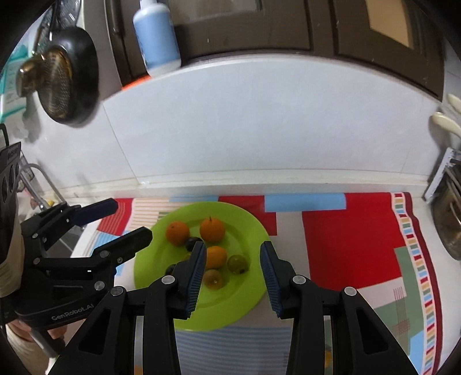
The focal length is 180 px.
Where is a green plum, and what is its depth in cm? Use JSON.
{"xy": [238, 263], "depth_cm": 22.6}
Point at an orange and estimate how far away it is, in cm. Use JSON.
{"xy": [212, 229], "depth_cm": 25.9}
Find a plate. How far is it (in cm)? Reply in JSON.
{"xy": [247, 224], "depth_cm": 27.8}
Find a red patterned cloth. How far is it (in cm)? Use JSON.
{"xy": [345, 245], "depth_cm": 23.7}
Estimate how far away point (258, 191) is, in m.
0.320
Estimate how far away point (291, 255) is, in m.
0.247
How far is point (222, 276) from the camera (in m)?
0.217
